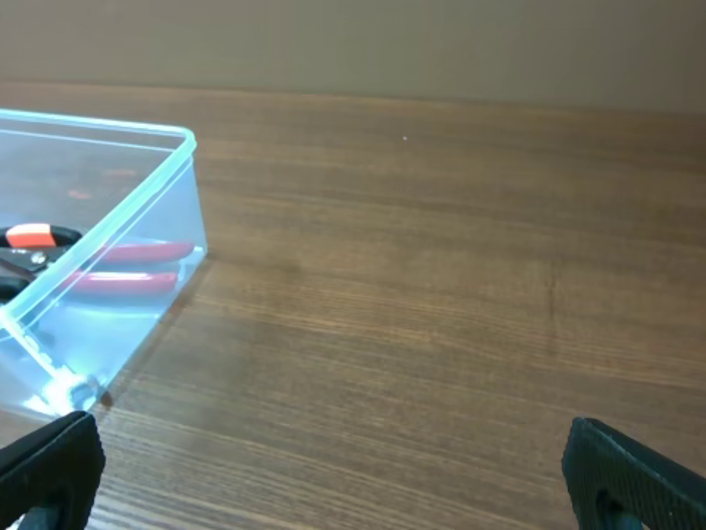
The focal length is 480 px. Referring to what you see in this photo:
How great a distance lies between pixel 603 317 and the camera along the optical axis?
318 millimetres

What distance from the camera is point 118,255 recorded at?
0.258 meters

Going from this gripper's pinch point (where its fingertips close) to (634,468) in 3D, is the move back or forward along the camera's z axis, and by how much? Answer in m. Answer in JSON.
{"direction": "back", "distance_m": 0.019}

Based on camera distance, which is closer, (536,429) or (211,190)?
(536,429)

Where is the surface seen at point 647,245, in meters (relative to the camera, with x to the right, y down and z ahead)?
(0.226, -0.015, 0.373)

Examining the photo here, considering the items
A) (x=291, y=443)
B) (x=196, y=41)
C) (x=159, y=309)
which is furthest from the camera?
(x=196, y=41)

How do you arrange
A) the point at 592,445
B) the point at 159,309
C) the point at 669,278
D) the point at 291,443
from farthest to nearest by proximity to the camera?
1. the point at 669,278
2. the point at 159,309
3. the point at 291,443
4. the point at 592,445

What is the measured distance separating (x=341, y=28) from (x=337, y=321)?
398 millimetres

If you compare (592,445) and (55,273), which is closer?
(592,445)

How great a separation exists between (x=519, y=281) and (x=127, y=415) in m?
0.270

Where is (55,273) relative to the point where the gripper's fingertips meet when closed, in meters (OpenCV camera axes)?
(-0.133, -0.031, 0.119)

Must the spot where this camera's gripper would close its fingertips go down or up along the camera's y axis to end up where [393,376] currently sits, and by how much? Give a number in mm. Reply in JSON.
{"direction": "down", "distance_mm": 31}

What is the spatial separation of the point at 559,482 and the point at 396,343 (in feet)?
0.374

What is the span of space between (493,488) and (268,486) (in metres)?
0.110

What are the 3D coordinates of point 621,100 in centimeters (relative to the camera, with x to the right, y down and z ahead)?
(30.4, -18.6, 55.1)

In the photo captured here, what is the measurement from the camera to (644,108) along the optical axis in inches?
21.67

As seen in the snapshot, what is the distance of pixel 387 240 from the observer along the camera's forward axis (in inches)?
15.03

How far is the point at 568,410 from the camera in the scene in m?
0.267

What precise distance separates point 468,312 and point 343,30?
1.313 feet

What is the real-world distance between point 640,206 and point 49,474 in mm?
454

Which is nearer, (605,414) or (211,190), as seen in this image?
(605,414)

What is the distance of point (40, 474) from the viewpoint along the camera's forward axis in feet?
0.242

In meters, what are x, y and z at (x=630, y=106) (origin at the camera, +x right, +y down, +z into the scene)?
(0.315, -0.180, 0.552)

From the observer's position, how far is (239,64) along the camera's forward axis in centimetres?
61.1

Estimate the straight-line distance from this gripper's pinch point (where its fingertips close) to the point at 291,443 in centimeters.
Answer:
17.1

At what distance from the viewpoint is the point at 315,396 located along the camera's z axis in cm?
27.3

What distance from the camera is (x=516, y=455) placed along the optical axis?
247 mm
